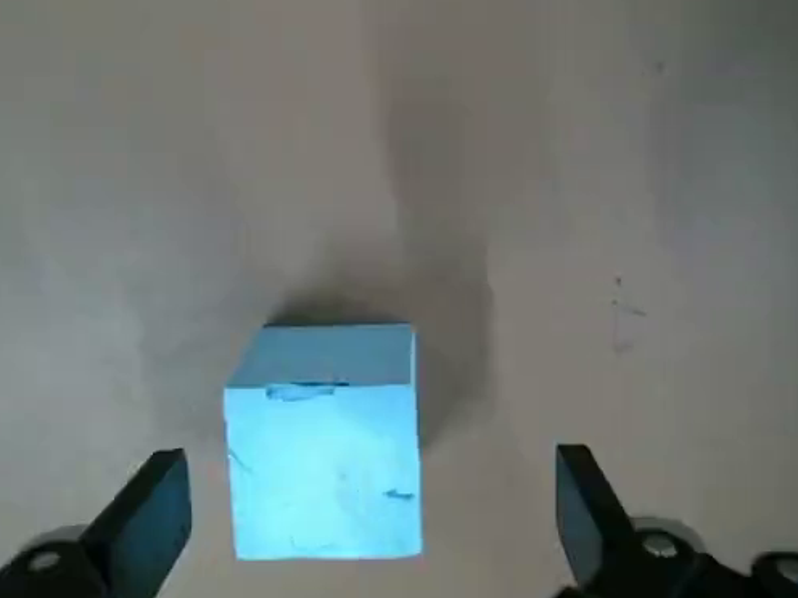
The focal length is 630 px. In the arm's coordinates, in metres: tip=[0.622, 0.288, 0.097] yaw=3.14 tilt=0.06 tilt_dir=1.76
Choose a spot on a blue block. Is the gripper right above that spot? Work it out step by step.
Blue block: at (325, 439)
Spot straight below the gripper: (381, 417)
Gap right in the picture ≈ -0.015 m
Gap up in the picture ≈ -0.006 m
Picture right, in the arm's axes = (cos(yaw), sin(yaw)) = (cos(3.14), sin(3.14)) = (-1.000, 0.002)
Picture up, in the arm's axes = (-sin(yaw), cos(yaw)) = (-0.002, -1.000)
Move = gap right × picture right + gap up × picture up = -0.015 × (-1.000, 0.002) + (-0.006) × (-0.002, -1.000) = (0.015, 0.006) m
Target = tip + move = (0.622, 0.288) + (0.015, 0.006) = (0.637, 0.294) m
Distance to move = √(0.015² + 0.006²) = 0.016 m
Lined up (within 0.02 m)? 0.016 < 0.02, so yes
